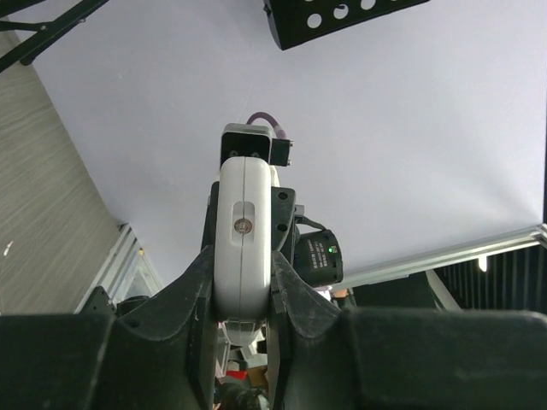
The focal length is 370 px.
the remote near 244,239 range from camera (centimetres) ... 11.0
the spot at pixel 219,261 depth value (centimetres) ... 10.9
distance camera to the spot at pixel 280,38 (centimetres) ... 60.5
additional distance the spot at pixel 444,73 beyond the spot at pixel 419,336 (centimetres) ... 69.8
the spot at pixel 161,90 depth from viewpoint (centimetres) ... 70.8
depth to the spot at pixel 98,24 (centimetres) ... 64.5
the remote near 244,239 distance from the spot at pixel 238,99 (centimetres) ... 65.8
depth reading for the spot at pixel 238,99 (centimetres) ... 72.8
